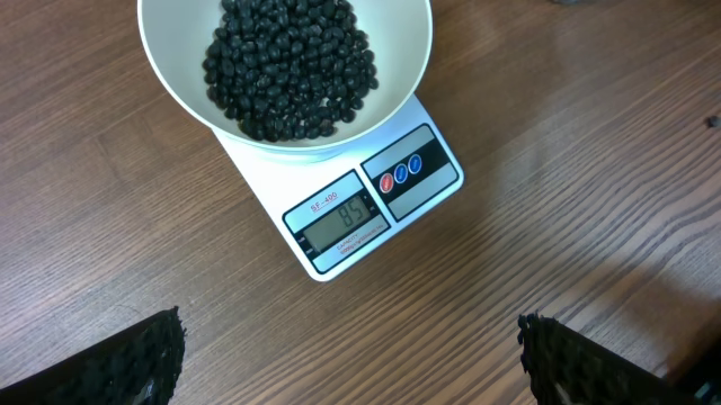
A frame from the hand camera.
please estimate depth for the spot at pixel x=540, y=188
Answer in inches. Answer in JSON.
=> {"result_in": 13.2}
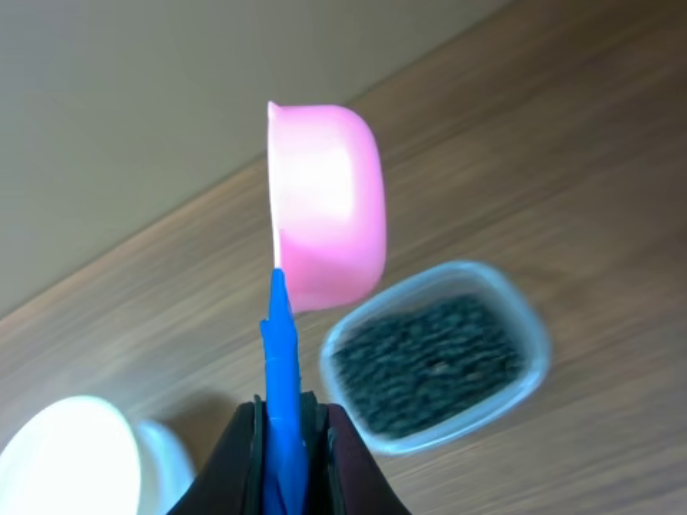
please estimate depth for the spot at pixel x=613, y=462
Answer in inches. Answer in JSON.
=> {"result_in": 14.3}
